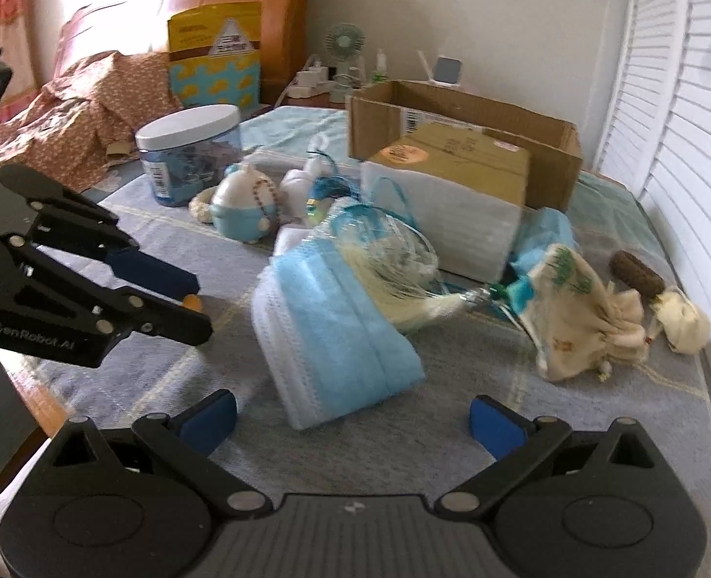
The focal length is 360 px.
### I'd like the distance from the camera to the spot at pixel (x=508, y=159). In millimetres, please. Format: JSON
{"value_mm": 225}

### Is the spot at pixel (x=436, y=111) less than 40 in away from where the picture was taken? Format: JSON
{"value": true}

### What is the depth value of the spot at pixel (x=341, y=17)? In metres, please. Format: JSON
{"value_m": 0.858}

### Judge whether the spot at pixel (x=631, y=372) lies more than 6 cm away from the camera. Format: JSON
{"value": true}

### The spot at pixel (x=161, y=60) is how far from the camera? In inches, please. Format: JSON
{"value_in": 27.0}

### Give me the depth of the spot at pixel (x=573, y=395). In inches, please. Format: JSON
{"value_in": 5.9}

